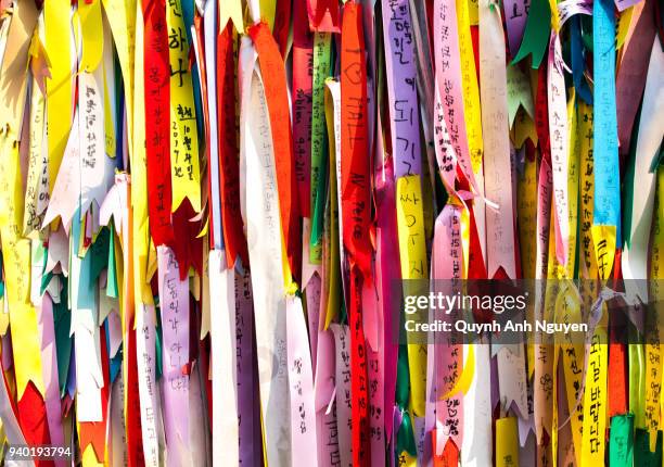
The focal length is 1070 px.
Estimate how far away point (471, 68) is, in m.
1.47
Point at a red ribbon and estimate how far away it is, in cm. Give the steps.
Pixel: (281, 139)
Opposite edges: (264, 22), (298, 278)
Apparent span = √((298 - 264)² + (278 - 22)²) = 258 px
True span ≈ 36.0 cm
Distance = focal length · true span / apparent span = 1070 · 36.0 / 258 = 149.3 cm
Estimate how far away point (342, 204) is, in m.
1.46
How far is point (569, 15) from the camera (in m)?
1.43
